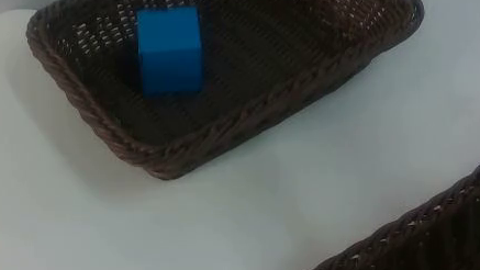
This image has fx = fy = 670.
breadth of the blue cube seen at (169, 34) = 4.8 cm.
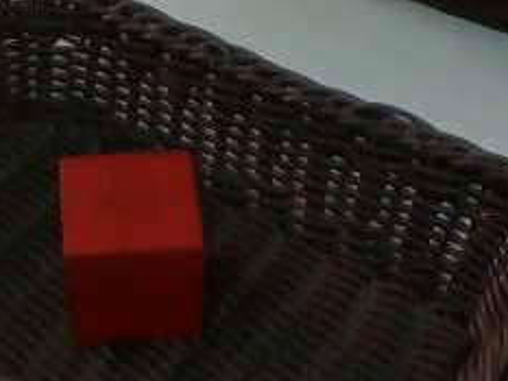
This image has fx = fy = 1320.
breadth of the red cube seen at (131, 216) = 4.8 cm.
